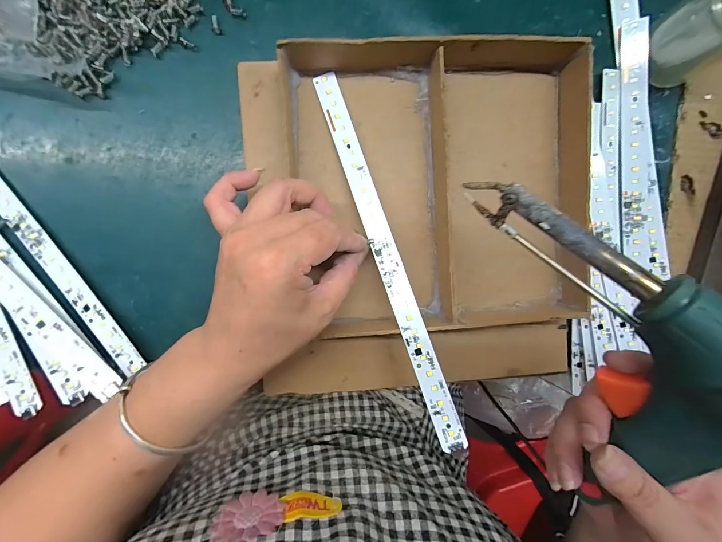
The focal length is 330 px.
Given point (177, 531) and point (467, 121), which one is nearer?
point (177, 531)

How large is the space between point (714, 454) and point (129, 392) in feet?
1.025

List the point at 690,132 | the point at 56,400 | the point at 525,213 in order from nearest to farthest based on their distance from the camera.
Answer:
the point at 525,213 < the point at 56,400 < the point at 690,132

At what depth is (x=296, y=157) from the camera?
252 millimetres

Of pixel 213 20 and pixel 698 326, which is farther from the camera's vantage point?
pixel 213 20

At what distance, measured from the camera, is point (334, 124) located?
0.817 ft

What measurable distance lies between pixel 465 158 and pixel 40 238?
0.325m

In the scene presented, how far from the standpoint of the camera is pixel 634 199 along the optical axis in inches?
10.76

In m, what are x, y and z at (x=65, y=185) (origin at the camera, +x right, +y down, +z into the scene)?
(-0.218, -0.063, 0.244)

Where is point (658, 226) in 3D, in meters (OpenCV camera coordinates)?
(0.245, -0.036, 0.271)

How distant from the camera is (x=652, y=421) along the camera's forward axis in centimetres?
16.4

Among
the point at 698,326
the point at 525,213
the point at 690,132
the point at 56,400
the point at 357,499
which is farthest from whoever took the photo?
the point at 690,132

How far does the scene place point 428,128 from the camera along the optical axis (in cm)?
25.7

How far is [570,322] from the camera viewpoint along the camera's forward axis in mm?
281

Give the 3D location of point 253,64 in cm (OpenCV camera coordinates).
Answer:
(-8.0, -15.4, 24.6)

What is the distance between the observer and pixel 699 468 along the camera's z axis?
0.158m

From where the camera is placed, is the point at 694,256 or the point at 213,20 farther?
the point at 694,256

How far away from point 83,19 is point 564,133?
363mm

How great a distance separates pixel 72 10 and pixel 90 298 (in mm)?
203

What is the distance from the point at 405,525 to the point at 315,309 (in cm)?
14.2

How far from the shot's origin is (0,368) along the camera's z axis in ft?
0.774

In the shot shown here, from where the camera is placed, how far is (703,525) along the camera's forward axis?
158 mm

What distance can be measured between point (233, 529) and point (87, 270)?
0.207 m
